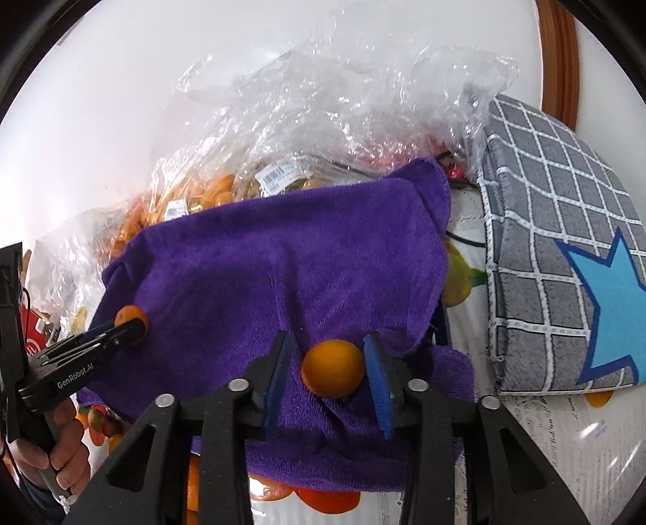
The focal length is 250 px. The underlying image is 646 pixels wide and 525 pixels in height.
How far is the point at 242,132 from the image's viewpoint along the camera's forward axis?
26.8cm

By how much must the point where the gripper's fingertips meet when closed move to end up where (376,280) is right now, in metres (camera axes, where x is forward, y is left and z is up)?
(0.047, -0.034, 0.033)

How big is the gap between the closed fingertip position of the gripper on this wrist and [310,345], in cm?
3.0

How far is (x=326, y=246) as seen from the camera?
20.8 centimetres

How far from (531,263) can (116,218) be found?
0.518m

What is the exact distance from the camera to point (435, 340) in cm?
11.9

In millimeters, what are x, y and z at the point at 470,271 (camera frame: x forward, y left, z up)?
(170, -110, 3)

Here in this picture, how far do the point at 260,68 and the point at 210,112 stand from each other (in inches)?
3.58

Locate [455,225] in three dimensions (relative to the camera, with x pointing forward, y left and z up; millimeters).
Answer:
(198, -114, 44)

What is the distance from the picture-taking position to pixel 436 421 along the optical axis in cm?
5.7

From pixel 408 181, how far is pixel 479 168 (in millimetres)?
71

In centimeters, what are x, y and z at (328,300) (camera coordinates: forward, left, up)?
(17.5, -0.1, -1.8)

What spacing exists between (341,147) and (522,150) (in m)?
0.187

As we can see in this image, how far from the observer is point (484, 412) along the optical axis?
0.187 feet

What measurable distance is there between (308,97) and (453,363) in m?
0.284

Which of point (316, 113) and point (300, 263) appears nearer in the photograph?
point (300, 263)

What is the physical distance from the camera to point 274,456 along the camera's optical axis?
9.7 cm

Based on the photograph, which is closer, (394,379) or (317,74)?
(394,379)

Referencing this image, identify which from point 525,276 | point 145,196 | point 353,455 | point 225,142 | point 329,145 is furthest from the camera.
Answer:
point 145,196

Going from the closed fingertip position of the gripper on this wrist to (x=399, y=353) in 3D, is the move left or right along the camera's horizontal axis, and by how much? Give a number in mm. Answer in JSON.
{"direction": "right", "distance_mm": 37}

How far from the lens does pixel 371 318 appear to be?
15.6 centimetres

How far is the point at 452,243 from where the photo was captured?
18.9 centimetres

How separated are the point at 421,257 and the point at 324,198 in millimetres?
102

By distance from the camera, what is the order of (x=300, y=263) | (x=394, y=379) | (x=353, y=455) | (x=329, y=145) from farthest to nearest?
(x=329, y=145) → (x=300, y=263) → (x=353, y=455) → (x=394, y=379)

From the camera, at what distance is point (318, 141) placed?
9.23 inches

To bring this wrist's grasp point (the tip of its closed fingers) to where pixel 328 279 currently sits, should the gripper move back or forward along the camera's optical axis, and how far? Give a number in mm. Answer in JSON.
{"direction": "forward", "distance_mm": 57}

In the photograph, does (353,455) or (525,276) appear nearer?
(353,455)
